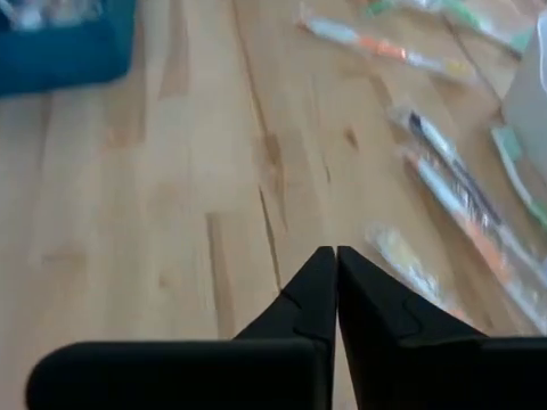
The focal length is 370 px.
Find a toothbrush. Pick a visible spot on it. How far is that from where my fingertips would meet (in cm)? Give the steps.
Where the fingertips would meet: pixel (343, 265), depth: about 10.9 cm
Toothbrush: pixel (329, 30), depth: about 37.5 cm
Forward = object depth - fingertip depth = 37.5 - 10.9 = 26.6 cm
Right of the fingertips: about 1.3 cm
Down from the fingertips: about -19.3 cm
Distance = sqrt(forward^2 + right^2 + down^2) = sqrt(26.6^2 + 1.3^2 + (-19.3)^2) = 32.9 cm
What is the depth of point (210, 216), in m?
0.281
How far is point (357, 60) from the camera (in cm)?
35.8
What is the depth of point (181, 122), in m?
0.327
